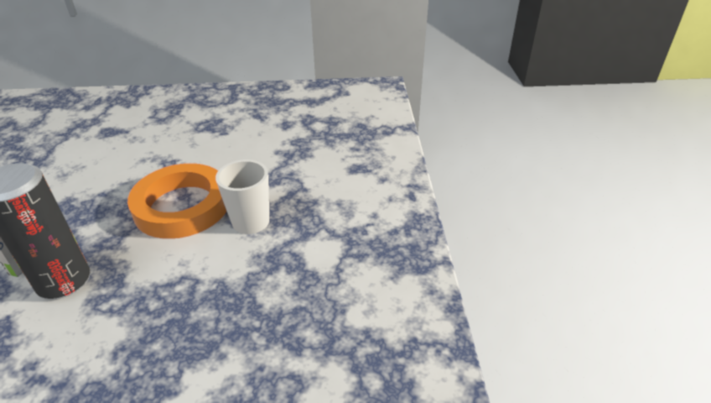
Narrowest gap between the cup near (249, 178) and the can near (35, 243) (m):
0.146m
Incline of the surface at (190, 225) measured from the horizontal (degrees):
90°
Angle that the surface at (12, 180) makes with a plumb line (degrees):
90°
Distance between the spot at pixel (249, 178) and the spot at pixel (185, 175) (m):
0.104m
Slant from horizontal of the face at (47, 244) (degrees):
90°
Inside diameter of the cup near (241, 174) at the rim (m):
0.049m
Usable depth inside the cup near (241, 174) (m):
0.066m
